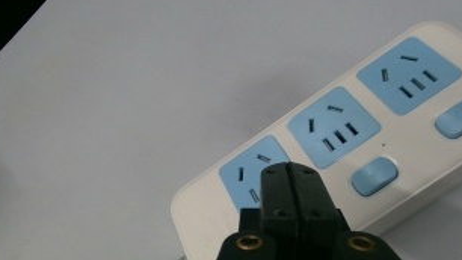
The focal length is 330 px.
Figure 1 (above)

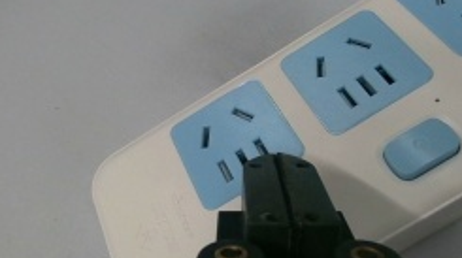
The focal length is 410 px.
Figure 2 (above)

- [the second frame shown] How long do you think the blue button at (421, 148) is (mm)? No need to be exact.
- About 18 mm.
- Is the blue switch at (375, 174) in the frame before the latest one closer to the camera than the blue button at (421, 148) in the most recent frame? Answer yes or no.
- No.
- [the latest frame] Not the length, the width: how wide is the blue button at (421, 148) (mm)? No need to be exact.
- About 11 mm.
